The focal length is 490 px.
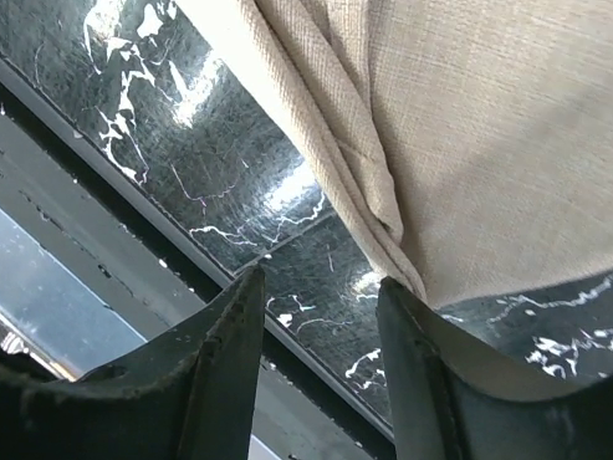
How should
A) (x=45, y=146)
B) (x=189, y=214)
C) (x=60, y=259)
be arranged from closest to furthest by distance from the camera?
1. (x=189, y=214)
2. (x=45, y=146)
3. (x=60, y=259)

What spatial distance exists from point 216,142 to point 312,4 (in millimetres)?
76

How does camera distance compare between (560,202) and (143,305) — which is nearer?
(560,202)

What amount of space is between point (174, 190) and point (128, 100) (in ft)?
0.143

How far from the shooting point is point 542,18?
0.310 feet

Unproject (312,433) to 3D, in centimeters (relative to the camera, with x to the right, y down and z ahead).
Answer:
(0.4, 13.1, 31.6)

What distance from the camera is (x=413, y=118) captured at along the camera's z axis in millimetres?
119

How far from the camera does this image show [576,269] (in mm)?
125

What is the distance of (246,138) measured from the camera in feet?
0.548

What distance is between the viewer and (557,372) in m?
0.162

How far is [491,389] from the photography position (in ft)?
0.201

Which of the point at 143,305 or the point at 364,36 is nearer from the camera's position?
the point at 364,36

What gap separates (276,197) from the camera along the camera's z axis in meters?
0.180

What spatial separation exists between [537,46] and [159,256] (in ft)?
0.719

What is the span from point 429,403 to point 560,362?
104 millimetres

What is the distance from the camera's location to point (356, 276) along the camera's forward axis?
0.611ft

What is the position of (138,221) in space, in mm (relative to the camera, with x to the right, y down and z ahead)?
(-89, -4, 260)

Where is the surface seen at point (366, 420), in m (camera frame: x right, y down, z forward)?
(0.035, 0.111, 0.284)

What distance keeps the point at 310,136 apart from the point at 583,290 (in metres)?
0.088

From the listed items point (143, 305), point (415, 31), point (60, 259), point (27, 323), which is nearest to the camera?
point (415, 31)

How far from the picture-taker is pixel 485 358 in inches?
3.19

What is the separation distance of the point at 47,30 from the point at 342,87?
0.135 metres

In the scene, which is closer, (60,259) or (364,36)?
(364,36)
